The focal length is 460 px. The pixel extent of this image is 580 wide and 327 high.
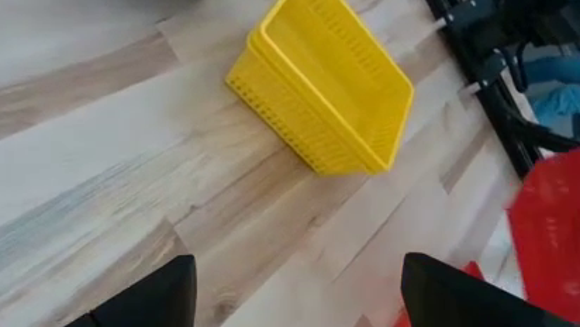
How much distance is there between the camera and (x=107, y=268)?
266mm

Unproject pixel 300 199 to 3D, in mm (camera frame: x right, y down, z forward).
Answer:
(8, 31, 395)

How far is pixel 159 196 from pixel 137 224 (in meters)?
0.026

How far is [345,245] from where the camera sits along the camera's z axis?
1.360 feet

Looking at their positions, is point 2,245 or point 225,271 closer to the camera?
point 2,245

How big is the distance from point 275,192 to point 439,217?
0.250 m

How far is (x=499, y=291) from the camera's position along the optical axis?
85 millimetres

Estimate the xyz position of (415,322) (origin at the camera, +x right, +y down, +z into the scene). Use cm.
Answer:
(2.7, 3.4, 9.8)

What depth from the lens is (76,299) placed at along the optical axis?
0.248 m

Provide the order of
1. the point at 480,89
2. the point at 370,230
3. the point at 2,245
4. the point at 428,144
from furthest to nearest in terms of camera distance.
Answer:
the point at 480,89 > the point at 428,144 > the point at 370,230 > the point at 2,245

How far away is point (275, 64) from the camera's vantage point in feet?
1.120

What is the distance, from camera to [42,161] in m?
0.260

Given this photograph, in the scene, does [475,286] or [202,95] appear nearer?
[475,286]

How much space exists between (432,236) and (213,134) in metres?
0.293

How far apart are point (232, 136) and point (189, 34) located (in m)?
0.089

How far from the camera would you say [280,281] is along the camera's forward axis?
352mm

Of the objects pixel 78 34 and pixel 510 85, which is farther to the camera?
pixel 510 85

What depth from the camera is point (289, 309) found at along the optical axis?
0.349m

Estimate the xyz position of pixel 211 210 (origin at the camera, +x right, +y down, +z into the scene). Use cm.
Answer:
(-5.7, 3.5, 33.0)

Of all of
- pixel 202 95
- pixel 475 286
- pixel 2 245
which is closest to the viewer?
pixel 475 286

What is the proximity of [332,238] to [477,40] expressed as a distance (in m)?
0.443

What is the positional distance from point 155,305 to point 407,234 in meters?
0.438

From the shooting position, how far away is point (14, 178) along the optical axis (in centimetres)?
24.7
